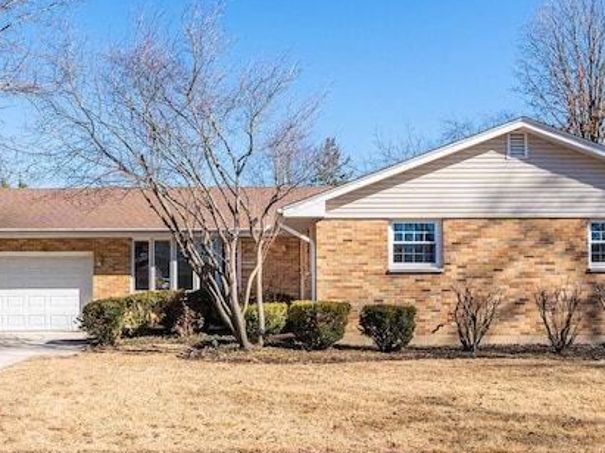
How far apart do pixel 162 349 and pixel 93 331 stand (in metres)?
1.60

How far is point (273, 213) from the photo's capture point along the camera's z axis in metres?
18.6

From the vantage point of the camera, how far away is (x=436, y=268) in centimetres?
1331

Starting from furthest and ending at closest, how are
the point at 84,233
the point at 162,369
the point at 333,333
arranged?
1. the point at 84,233
2. the point at 333,333
3. the point at 162,369

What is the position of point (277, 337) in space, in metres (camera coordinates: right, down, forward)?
(-0.54, 2.41, 13.20)

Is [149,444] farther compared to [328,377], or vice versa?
[328,377]

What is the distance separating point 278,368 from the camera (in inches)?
403

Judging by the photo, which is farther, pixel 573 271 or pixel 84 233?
pixel 84 233

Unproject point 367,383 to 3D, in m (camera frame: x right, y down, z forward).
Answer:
(0.94, 2.28, 8.81)

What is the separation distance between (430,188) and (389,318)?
3.22 m

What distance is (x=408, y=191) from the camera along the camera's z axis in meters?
13.4

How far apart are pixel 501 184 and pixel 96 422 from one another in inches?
395

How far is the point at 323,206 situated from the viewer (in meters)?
13.1

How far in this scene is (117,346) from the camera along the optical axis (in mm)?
13268

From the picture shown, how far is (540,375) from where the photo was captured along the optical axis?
938 cm

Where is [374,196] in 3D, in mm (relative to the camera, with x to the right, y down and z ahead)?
(1569, -647, 13379)

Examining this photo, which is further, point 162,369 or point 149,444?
point 162,369

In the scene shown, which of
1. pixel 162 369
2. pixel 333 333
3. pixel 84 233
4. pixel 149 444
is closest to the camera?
pixel 149 444

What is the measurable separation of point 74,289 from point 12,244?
213cm

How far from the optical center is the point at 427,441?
225 inches

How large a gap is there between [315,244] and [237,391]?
5.77 meters

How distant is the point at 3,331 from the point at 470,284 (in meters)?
12.8

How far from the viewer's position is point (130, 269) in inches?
695
